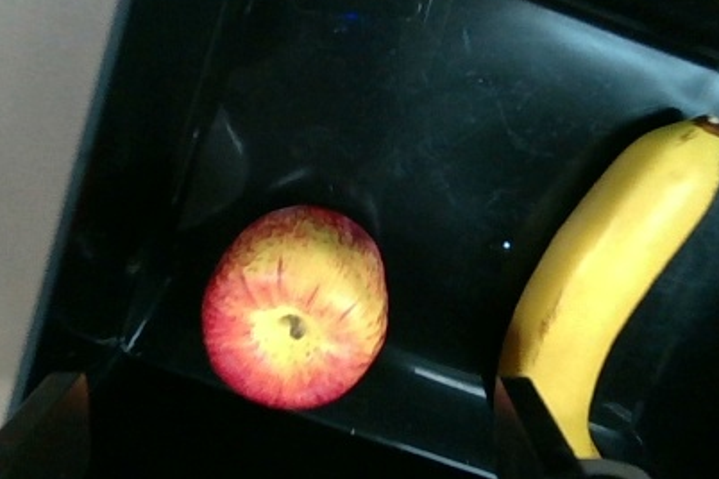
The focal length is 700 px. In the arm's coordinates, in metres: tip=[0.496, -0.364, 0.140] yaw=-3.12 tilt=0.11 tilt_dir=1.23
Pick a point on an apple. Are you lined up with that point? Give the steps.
Apple: pixel (296, 301)
Spot straight below the gripper: (315, 282)
Error right in the image ≈ -0.007 m
Error up in the image ≈ -0.008 m
Image right, in the arm's axes = (cos(yaw), sin(yaw)) = (cos(-3.12), sin(-3.12)) = (-1.000, -0.022)
Image up, in the arm's axes = (-sin(yaw), cos(yaw)) = (0.022, -1.000)
Move = error right × image right + error up × image up = -0.007 × (-1.000, -0.022) + (-0.008) × (0.022, -1.000) = (0.007, 0.008) m
Target = tip + move = (0.496, -0.364) + (0.007, 0.008) = (0.503, -0.356) m
Distance to move = √(0.007² + 0.008²) = 0.011 m
Lined up (within 0.02 m)? 0.011 < 0.02, so yes
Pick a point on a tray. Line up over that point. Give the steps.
Tray: pixel (374, 38)
Spot straight below the gripper: (315, 282)
Error right in the image ≈ 0.022 m
Error up in the image ≈ 0.083 m
Image right, in the arm's axes = (cos(yaw), sin(yaw)) = (cos(-3.12), sin(-3.12)) = (-1.000, -0.022)
Image up, in the arm's axes = (-sin(yaw), cos(yaw)) = (0.022, -1.000)
Move = error right × image right + error up × image up = 0.022 × (-1.000, -0.022) + 0.083 × (0.022, -1.000) = (-0.020, -0.083) m
Target = tip + move = (0.496, -0.364) + (-0.020, -0.083) = (0.476, -0.447) m
Distance to move = √((-0.020)² + (-0.083)²) = 0.085 m
Lined up before moving (within 0.02 m)? 0.085 ≥ 0.02, so no
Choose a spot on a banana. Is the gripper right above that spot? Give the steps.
Banana: pixel (641, 211)
Spot straight below the gripper: (315, 282)
Error right in the image ≈ 0.123 m
Error up in the image ≈ 0.017 m
Image right, in the arm's axes = (cos(yaw), sin(yaw)) = (cos(-3.12), sin(-3.12)) = (-1.000, -0.022)
Image up, in the arm's axes = (-sin(yaw), cos(yaw)) = (0.022, -1.000)
Move = error right × image right + error up × image up = 0.123 × (-1.000, -0.022) + 0.017 × (0.022, -1.000) = (-0.123, -0.020) m
Target = tip + move = (0.496, -0.364) + (-0.123, -0.020) = (0.373, -0.384) m
Distance to move = √((-0.123)² + (-0.020)²) = 0.125 m
Lined up (within 0.02 m)? 0.125 ≥ 0.02, so no
